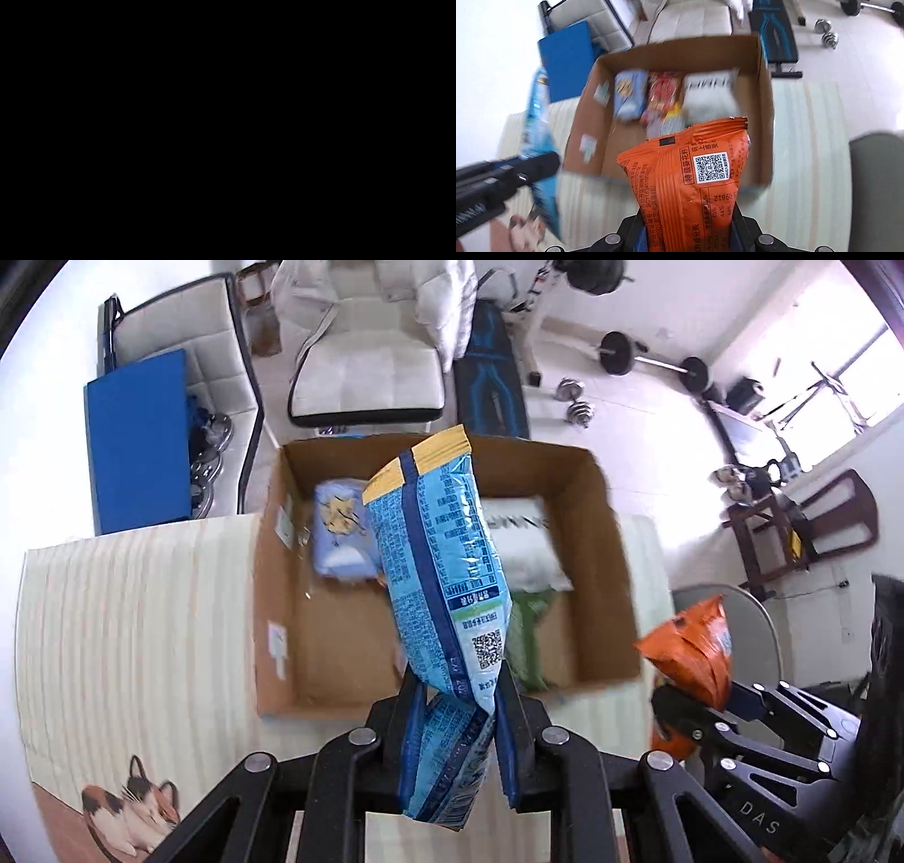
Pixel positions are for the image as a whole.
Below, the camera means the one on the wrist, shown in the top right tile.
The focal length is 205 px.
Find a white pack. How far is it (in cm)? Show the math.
Position in the image: (710, 92)
Endpoints: (683, 100), (733, 95)
Size in the image = sqrt((733 - 683)^2 + (100 - 95)^2) = 50 px
Physical size ≈ 8.5 cm
Depth = focal length * physical size / size in the image = 205 * 8.5 / 50 = 34.9 cm
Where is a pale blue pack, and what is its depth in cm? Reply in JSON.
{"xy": [629, 94], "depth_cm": 38.8}
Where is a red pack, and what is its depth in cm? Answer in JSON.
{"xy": [662, 92], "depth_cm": 38.6}
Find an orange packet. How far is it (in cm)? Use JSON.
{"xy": [687, 187], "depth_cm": 9.1}
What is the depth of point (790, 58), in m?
1.058
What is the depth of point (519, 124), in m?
0.595
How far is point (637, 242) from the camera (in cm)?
7.8
